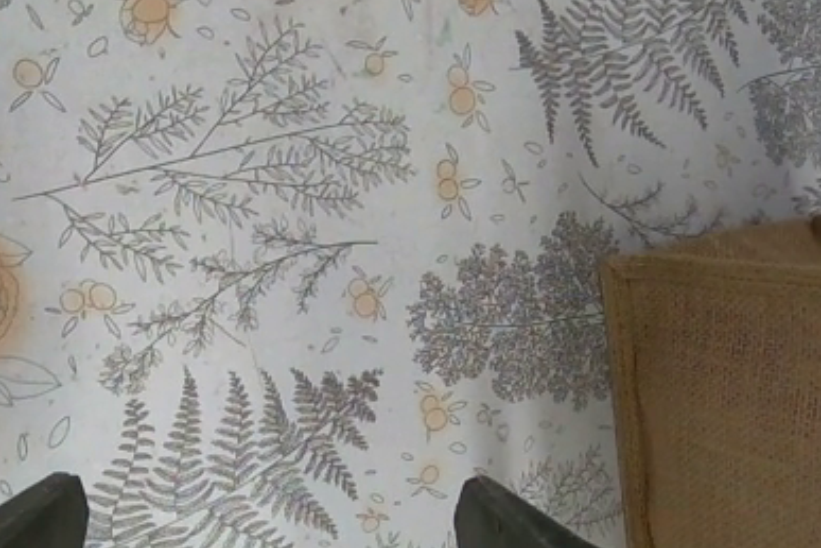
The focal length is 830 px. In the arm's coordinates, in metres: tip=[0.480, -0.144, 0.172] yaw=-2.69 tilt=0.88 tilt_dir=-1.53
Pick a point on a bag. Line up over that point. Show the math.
Bag: pixel (788, 351)
Where the gripper would land: (80, 402)
Error right in the picture ≈ 0.247 m
Error up in the picture ≈ 0.017 m
Picture right, in the arm's axes = (cos(yaw), sin(yaw)) = (cos(-2.69), sin(-2.69)) = (-0.900, -0.436)
Picture up, in the arm's axes = (-sin(yaw), cos(yaw)) = (0.436, -0.900)
Move = error right × picture right + error up × picture up = 0.247 × (-0.900, -0.436) + 0.017 × (0.436, -0.900) = (-0.215, -0.123) m
Target = tip + move = (0.480, -0.144) + (-0.215, -0.123) = (0.265, -0.267) m
Length of the move = √((-0.215)² + (-0.123)²) = 0.248 m
Lined up before the move (within 0.02 m)? 0.248 ≥ 0.02, so no
